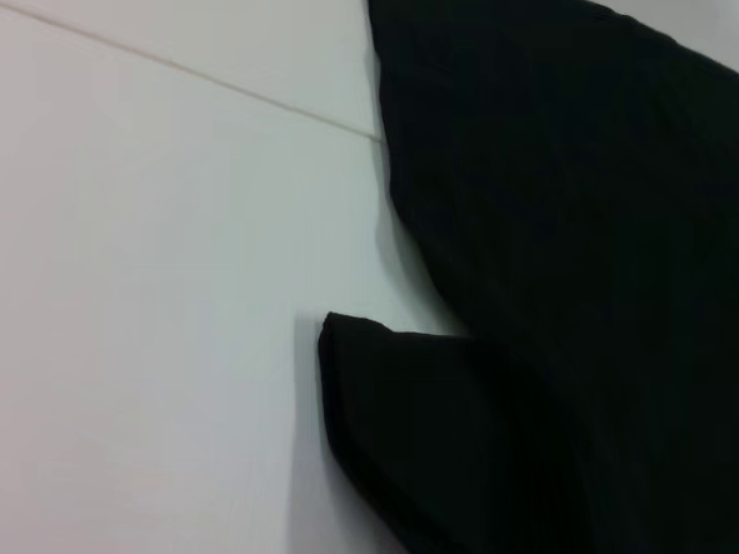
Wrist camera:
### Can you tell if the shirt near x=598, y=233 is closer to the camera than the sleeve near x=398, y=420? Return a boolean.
false

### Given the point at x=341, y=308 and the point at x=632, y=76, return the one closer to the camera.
It looks like the point at x=341, y=308 is nearer.

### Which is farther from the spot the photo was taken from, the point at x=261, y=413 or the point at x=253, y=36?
The point at x=253, y=36.

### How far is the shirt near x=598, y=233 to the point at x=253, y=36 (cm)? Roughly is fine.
Approximately 19 cm.

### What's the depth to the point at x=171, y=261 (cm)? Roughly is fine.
Depth: 25 cm.

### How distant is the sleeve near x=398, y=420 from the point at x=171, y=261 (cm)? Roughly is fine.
Roughly 9 cm in a straight line.

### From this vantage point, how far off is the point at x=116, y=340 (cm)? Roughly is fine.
It's about 22 cm away.

